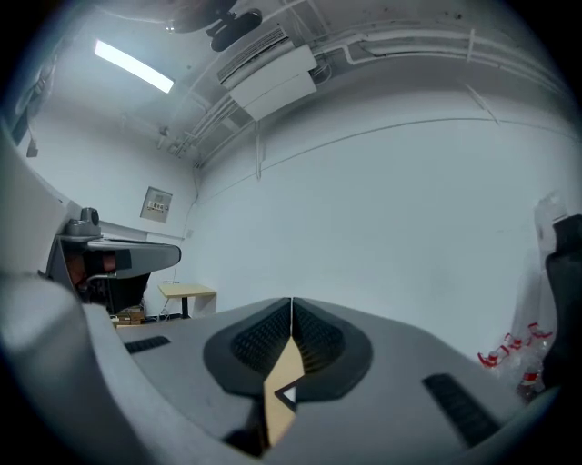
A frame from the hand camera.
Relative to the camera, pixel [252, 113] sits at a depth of 1.18 m.
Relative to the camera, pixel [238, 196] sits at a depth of 1.38 m.
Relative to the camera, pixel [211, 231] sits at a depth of 1.55 m.
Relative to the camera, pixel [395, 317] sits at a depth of 0.55 m.
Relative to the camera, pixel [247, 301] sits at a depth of 1.06 m.
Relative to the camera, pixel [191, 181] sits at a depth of 1.99 m.
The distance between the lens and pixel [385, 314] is 0.58 m.
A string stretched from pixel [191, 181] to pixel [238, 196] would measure 1.42 m.
